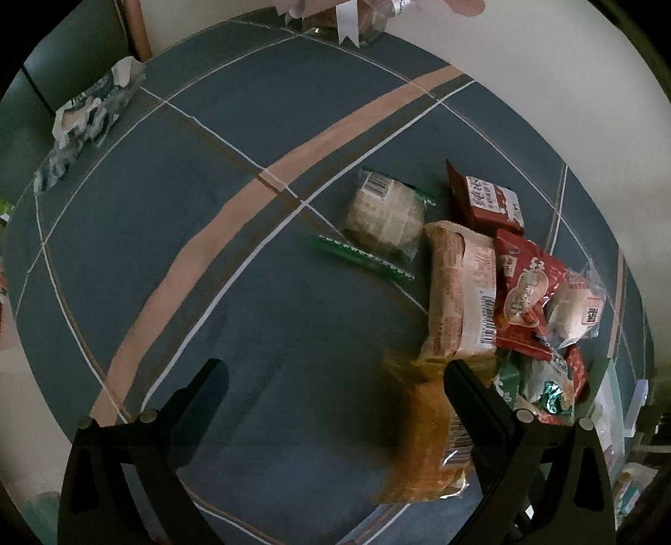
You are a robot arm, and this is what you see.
Prompt: How far into the scene is the tan packet at column 461, row 294, counting from the camera? I need it in cm. Digits only.
Response: 14.5

Prompt: how far away is the blue plaid tablecloth at column 260, row 294 from the point at column 347, row 269
I need it in cm. Digits only.
Response: 5.9

Prompt: So how far away from us is the blue plaid tablecloth at column 260, row 294 in this picture? I need it in cm. Digits only.
Response: 16.1

Prompt: I want to know how far the orange packet at column 424, row 449 is from the camera. I need it in cm. Digits only.
Response: 11.5

Prompt: Which is farther from the spot the photo was taken from, the point at column 419, row 447 or the point at column 459, row 374?
Response: point at column 419, row 447

Prompt: For this image, determine the depth of the point at column 349, row 483. I need it in cm. Digits only.
Response: 14.0

Prompt: What's the camera depth reading for the point at column 306, row 248? I need it in cm. Digits only.
Response: 17.0

